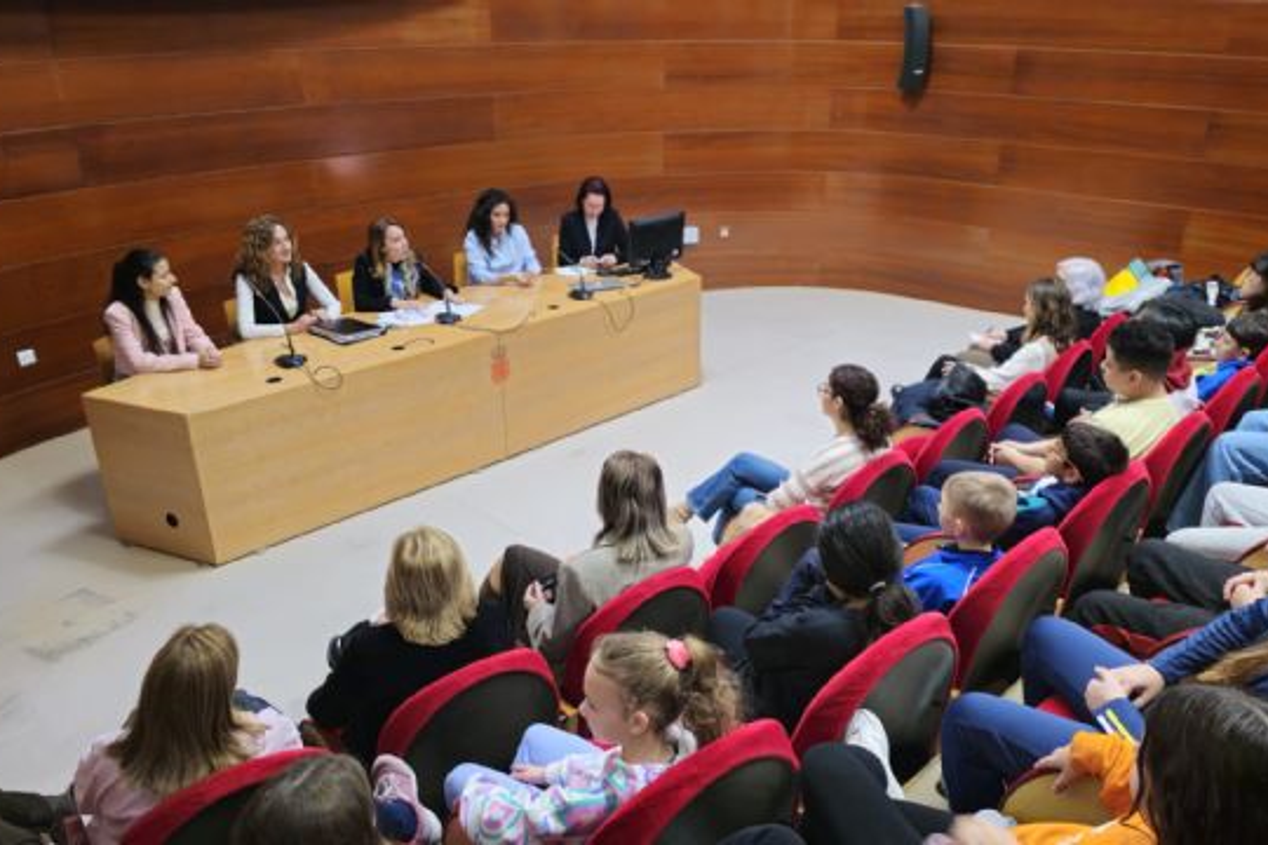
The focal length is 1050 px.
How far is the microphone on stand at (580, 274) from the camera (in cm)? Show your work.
Opposite edges: (558, 245), (590, 299)
Actual size ~ 33.1 cm
Size in the image = sqrt((590 - 558)**2 + (299 - 245)**2) = 63 px
Depth = focal length * actual size / size in the image = 1050 * 33.1 / 63 = 551.7 cm
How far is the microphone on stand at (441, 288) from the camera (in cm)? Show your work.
Opposite edges: (416, 259), (462, 318)
Actual size ~ 36.9 cm
Size in the image = sqrt((462 - 416)**2 + (318 - 259)**2) = 75 px
Depth = focal length * actual size / size in the image = 1050 * 36.9 / 75 = 516.6 cm
